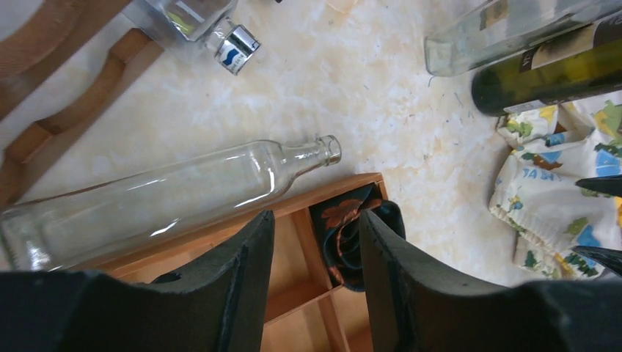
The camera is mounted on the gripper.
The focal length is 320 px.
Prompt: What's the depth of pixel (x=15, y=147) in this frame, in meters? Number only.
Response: 0.208

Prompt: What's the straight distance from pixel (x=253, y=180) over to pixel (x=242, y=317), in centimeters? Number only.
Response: 23.7

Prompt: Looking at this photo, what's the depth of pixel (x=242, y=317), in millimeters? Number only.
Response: 86

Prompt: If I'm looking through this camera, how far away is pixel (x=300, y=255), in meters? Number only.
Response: 0.331

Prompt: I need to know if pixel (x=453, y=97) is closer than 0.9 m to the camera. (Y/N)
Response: Y

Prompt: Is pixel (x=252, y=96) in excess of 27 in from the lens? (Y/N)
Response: N

